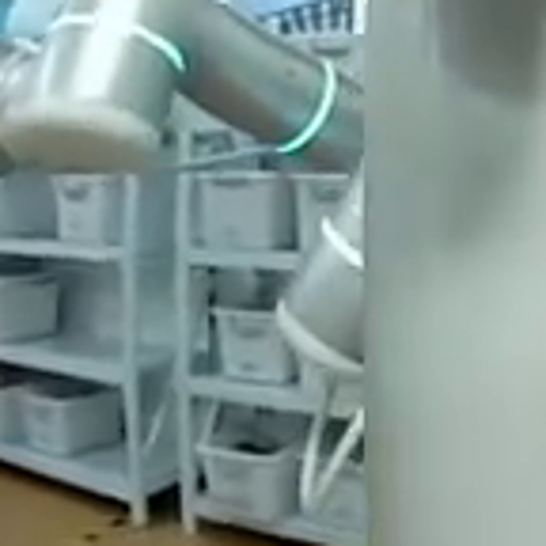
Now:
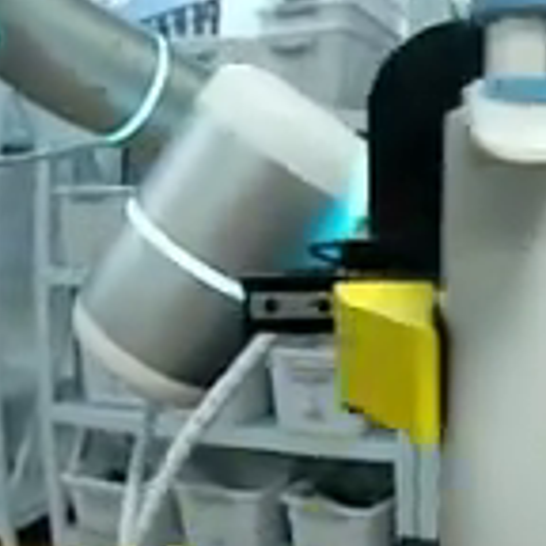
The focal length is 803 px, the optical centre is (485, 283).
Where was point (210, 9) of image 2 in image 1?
[345, 3]
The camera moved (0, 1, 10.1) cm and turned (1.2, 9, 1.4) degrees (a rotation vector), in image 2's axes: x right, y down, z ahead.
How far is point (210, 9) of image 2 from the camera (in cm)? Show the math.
Match in image 1: (345, 3)
Lens distortion: too large to triangulate
Depth by eye: about 255.4 cm
